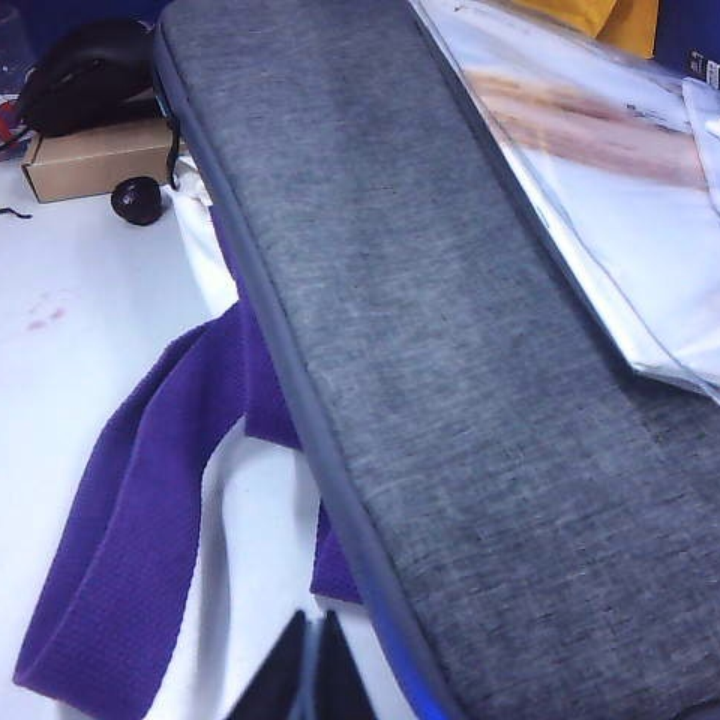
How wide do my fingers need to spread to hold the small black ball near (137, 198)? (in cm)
3.0
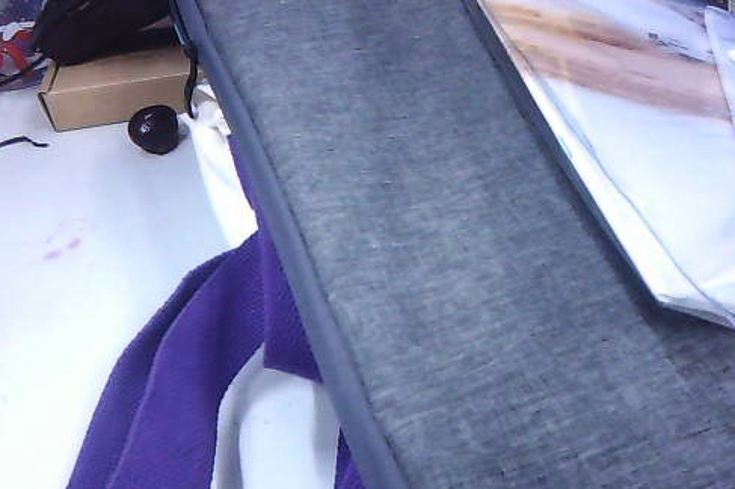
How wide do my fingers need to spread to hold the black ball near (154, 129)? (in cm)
2.9
